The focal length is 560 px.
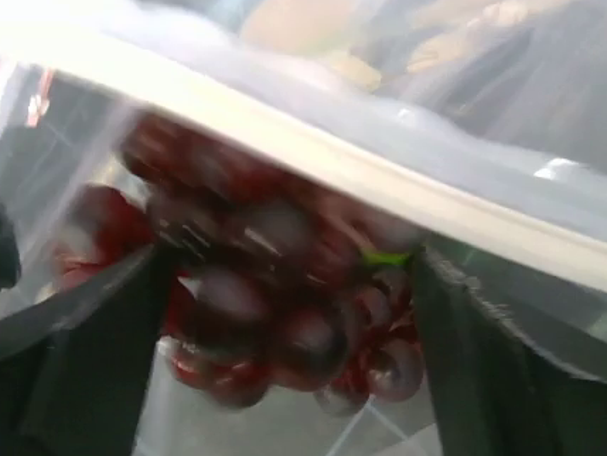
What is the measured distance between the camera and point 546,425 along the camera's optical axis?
0.244ft

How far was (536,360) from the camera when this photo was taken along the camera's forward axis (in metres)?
0.079

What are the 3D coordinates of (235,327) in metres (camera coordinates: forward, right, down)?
(0.135, -0.016, 0.024)

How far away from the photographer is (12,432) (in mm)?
73

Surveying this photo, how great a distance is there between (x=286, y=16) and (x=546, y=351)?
0.318m

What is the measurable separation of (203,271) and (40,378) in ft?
0.200

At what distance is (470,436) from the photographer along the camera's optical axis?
10.7 cm

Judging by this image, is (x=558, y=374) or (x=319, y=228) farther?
(x=319, y=228)

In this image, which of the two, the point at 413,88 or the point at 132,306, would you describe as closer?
the point at 132,306

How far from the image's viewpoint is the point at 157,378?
341 millimetres

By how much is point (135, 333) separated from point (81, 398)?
2.9 centimetres

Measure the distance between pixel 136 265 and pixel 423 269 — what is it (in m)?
0.070

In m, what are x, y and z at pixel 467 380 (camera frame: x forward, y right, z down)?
(0.108, 0.031, 0.029)

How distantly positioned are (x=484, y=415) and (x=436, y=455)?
188 millimetres

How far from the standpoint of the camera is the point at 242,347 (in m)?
0.137

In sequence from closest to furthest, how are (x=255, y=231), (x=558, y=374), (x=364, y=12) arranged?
(x=558, y=374), (x=255, y=231), (x=364, y=12)

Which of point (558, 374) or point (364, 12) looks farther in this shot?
point (364, 12)

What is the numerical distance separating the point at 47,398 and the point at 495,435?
7.1 cm

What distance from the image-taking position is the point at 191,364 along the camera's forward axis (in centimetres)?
14.2

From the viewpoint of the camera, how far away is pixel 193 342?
138 millimetres

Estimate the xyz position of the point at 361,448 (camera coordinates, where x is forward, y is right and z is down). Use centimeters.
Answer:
(28.3, 2.9, 11.0)

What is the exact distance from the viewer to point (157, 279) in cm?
14.0

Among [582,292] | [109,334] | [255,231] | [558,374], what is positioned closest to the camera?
[558,374]
